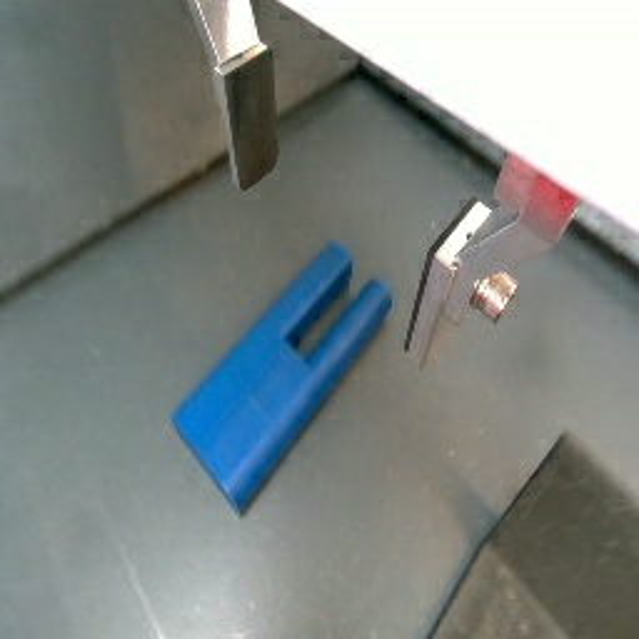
The spot at pixel <270, 537> has a depth from the camera of 5.8in.
Between the spot at pixel <48, 535> and the spot at pixel <188, 235>, the more distant from the lens is the spot at pixel <188, 235>.
The range from the camera to the spot at pixel <275, 353> is 6.5in.
The estimated depth of the spot at pixel <275, 473> from the camera is 6.2in.
Relative to the camera, the spot at pixel <73, 592> sits at a depth of 5.4in.
